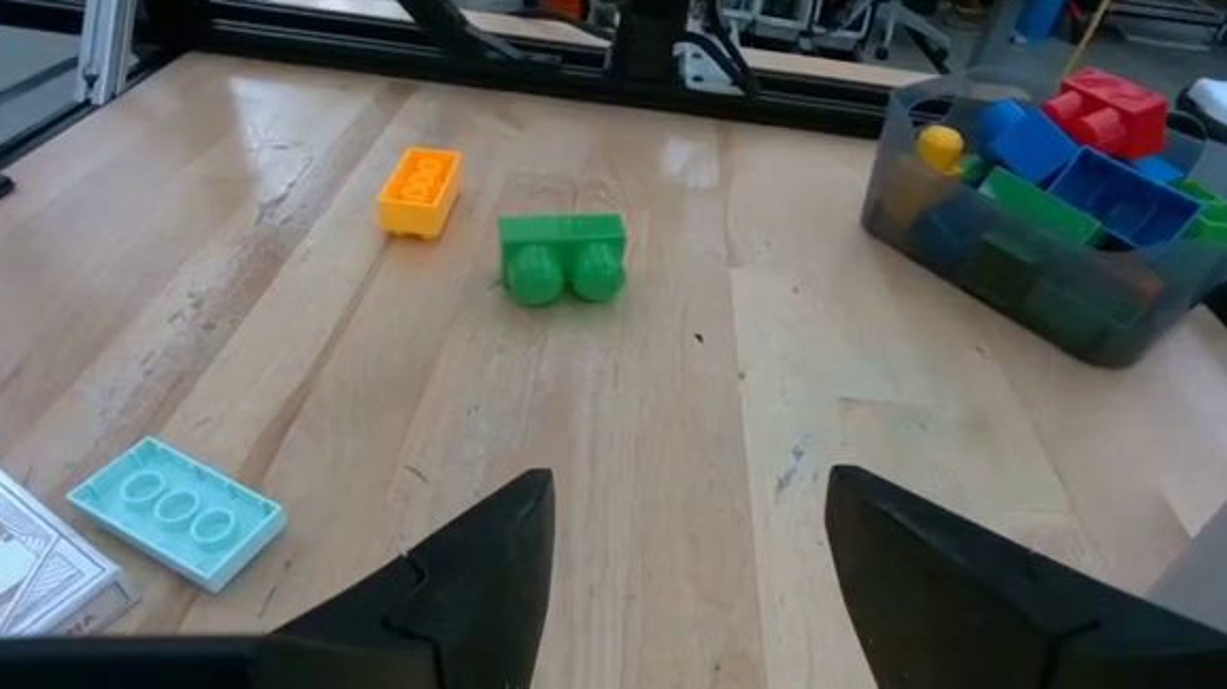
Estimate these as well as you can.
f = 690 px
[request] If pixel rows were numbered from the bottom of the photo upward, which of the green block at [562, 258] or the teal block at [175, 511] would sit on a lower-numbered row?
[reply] the teal block
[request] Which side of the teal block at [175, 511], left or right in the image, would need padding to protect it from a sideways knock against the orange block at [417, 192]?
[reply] right
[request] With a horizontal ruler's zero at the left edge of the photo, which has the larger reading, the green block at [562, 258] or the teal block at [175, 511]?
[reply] the green block
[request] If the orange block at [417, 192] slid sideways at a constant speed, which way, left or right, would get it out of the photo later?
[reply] right
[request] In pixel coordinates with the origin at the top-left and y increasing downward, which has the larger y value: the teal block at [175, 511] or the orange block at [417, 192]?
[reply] the teal block
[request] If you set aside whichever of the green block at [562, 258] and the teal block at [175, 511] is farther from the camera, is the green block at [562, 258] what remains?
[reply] no
